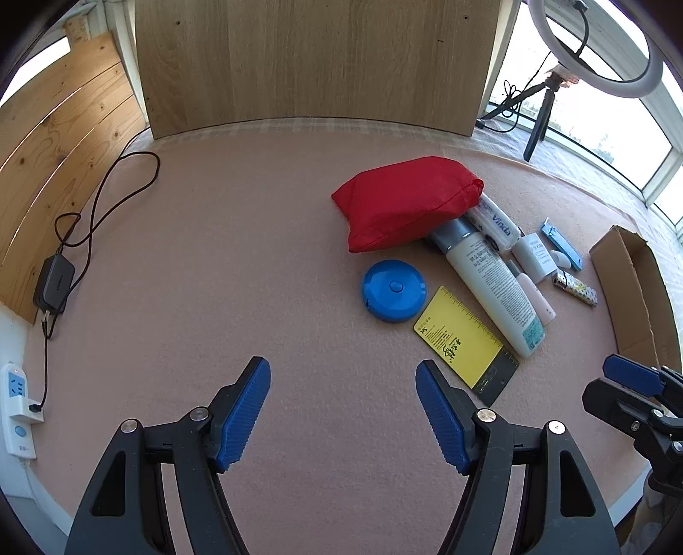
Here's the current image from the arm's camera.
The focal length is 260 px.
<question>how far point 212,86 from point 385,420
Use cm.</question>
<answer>47.0 centimetres</answer>
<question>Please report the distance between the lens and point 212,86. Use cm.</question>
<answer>27.0 centimetres</answer>
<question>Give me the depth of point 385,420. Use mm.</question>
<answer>164 millimetres</answer>
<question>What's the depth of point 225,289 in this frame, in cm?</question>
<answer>20.1 centimetres</answer>
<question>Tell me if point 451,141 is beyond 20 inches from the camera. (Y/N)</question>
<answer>N</answer>
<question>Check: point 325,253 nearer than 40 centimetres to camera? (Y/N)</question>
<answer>Y</answer>
